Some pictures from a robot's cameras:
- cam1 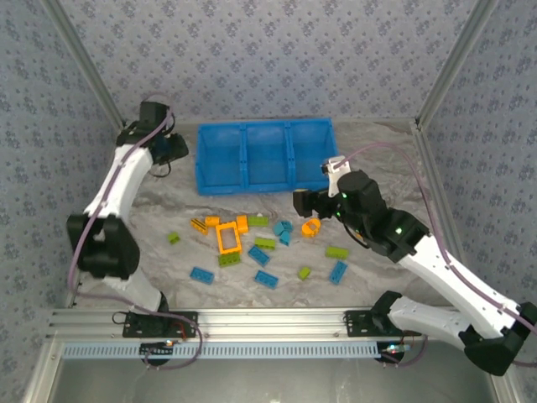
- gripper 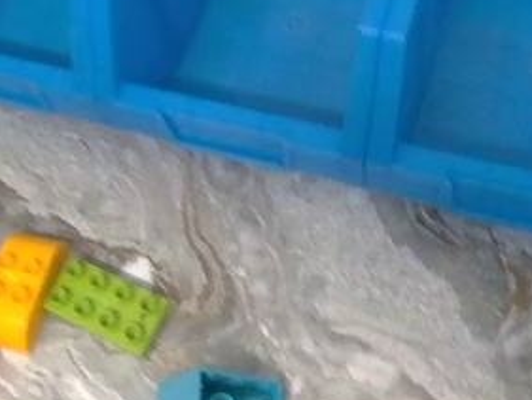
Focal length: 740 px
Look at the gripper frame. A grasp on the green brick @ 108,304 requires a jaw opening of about 33 millimeters.
